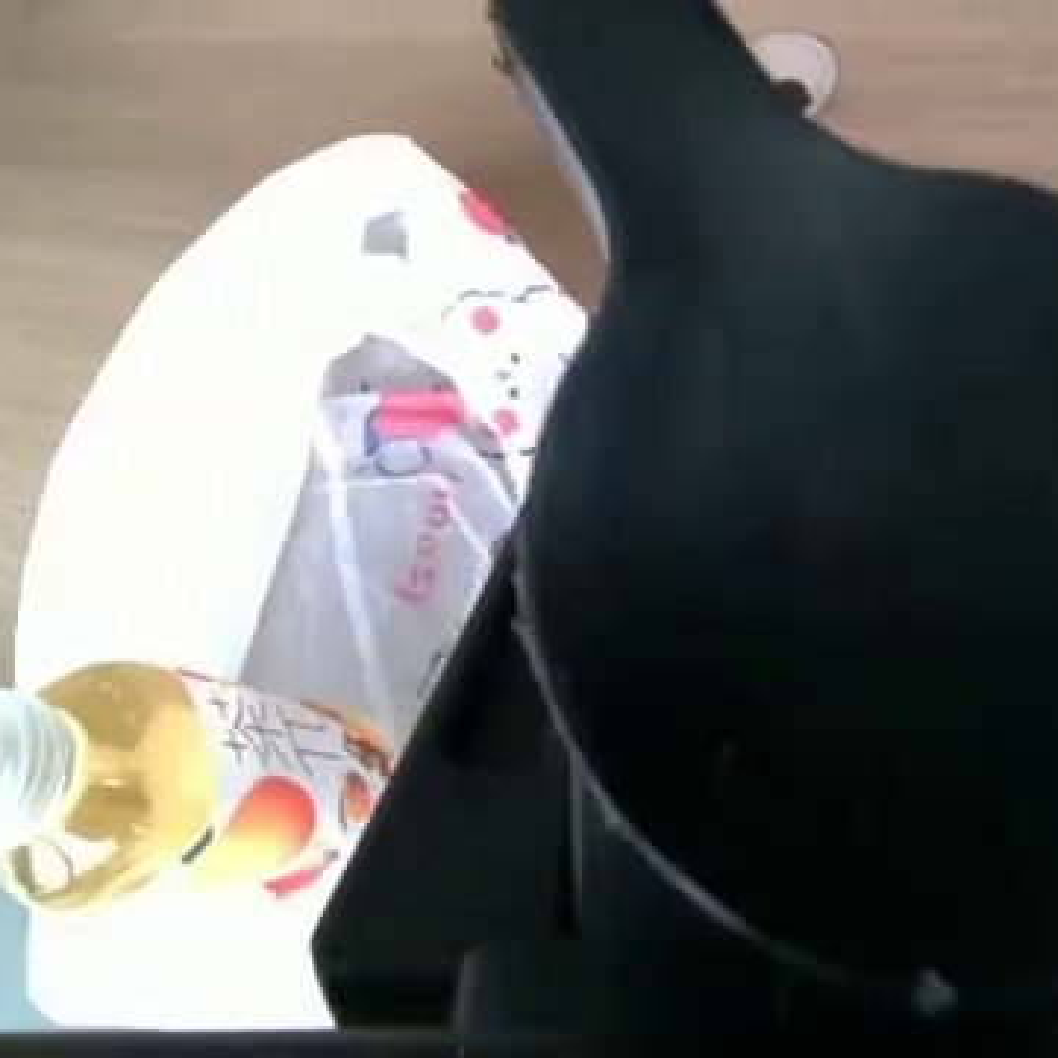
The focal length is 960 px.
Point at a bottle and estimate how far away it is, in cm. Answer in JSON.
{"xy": [136, 777], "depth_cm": 26.0}
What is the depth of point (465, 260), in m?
0.386
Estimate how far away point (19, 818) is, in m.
0.233
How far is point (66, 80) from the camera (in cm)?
64.6
